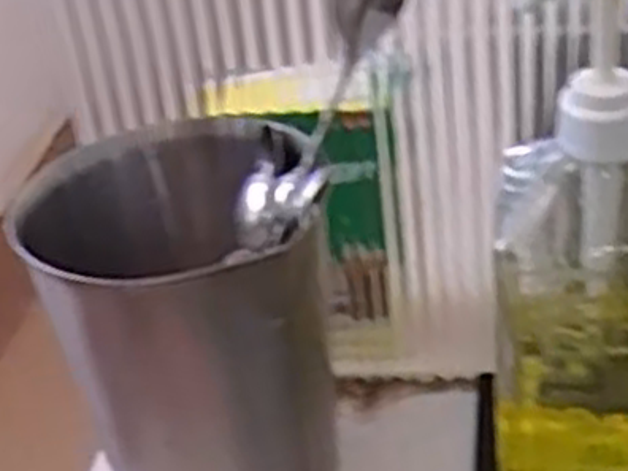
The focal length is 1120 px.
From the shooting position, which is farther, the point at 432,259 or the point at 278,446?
the point at 432,259

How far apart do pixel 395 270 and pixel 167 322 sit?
0.642 ft

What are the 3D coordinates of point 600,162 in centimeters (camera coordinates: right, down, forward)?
(12.6, -3.2, 48.7)

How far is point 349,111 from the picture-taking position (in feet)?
1.942

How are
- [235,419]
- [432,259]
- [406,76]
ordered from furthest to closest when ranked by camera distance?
[432,259] → [406,76] → [235,419]

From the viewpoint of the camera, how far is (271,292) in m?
0.485

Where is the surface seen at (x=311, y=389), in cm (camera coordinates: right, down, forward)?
(-0.1, 7.3, 54.0)

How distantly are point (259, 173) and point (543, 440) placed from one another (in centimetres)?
19.5

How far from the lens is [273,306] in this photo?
49.2cm

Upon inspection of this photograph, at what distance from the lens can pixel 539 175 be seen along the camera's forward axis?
518mm

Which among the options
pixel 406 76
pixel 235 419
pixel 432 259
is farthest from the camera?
pixel 432 259

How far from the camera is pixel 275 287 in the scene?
1.589 ft

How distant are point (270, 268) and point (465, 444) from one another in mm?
186

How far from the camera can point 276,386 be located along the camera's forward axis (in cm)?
52.8

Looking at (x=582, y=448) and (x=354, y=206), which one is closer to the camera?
(x=582, y=448)

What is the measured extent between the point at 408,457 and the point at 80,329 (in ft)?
0.640

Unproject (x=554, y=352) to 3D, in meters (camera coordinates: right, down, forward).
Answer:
(0.109, 0.054, 0.506)

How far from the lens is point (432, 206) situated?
0.634 m

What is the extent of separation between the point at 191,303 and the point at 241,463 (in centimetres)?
11.5

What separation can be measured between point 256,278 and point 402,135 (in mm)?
161

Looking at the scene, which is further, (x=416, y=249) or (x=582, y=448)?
(x=416, y=249)

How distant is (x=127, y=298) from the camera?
18.87 inches

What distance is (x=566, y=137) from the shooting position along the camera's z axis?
0.486 meters
